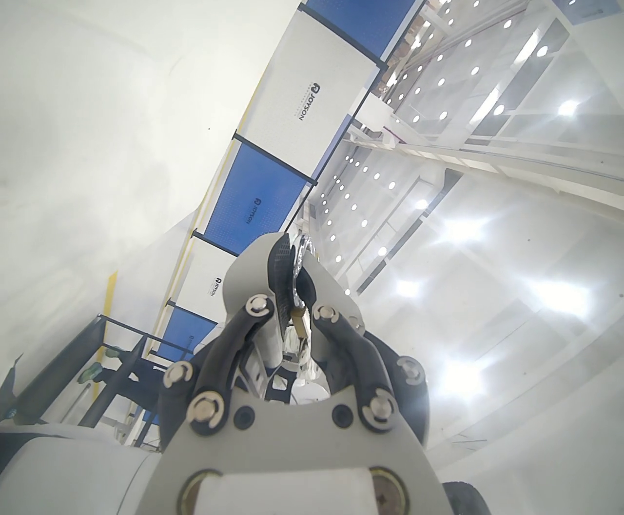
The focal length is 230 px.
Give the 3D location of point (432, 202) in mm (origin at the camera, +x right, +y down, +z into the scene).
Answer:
(4276, -1829, 7581)

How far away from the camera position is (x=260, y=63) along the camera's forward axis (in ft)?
1.455

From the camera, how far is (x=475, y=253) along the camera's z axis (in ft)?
18.261

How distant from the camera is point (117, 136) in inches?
7.72

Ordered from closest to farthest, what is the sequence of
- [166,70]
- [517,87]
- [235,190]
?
[166,70] < [235,190] < [517,87]

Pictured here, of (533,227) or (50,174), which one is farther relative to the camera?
(533,227)

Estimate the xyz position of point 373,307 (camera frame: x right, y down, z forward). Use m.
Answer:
(2.355, 1.681, 7.791)

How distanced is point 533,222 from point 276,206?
551.2 cm

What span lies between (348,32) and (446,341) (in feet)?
20.060

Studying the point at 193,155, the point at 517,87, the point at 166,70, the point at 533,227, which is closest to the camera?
the point at 166,70

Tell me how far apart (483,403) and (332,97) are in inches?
237.47

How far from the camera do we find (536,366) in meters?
3.939

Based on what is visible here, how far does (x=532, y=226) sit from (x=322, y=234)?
28.366 ft

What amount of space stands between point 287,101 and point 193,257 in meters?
2.603

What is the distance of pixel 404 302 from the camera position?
6823 millimetres

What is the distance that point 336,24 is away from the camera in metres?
2.185

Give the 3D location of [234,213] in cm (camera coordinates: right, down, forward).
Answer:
(-95.2, -61.3, 325.2)

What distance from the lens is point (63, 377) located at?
4.941 ft

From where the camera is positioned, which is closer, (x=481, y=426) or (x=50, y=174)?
(x=50, y=174)

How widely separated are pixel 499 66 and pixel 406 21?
23.536 ft

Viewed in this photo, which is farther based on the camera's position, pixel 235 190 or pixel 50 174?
pixel 235 190

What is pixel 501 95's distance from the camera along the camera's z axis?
615.3cm

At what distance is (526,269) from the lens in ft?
14.976
